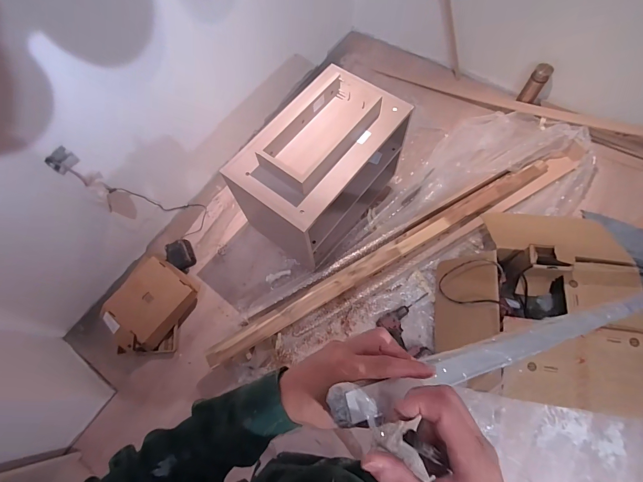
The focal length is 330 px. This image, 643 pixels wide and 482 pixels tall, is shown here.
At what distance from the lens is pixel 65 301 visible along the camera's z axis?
1306mm

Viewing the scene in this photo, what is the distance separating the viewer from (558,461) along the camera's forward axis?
44.26 inches

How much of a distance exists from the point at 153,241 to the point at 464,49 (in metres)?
1.839

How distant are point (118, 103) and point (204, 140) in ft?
1.313

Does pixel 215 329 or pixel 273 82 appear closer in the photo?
pixel 215 329

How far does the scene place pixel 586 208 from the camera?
56.40 inches

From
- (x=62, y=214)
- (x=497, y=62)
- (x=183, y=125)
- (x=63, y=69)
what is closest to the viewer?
(x=63, y=69)

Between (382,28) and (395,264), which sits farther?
(382,28)

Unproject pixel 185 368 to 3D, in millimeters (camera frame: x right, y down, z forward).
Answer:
(-544, 511, 1303)

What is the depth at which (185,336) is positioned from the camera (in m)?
1.346

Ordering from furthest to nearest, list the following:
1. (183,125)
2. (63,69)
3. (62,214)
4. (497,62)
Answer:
(497,62) > (183,125) > (62,214) > (63,69)

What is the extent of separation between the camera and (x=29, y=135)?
36.65 inches

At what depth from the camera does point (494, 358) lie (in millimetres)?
403

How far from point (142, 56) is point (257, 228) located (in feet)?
2.353

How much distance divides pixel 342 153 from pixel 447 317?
0.725 meters

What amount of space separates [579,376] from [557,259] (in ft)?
1.220

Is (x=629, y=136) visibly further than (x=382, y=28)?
No

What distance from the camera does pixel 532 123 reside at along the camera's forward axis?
4.819ft

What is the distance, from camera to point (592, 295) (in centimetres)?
108.0

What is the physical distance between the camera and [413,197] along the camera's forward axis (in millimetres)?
1471

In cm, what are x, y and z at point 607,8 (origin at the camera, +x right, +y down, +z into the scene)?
(112.3, -91.4, 128.3)

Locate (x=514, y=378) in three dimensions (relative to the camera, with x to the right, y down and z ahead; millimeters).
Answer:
(593, 423, 1005)

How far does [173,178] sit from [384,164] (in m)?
0.908
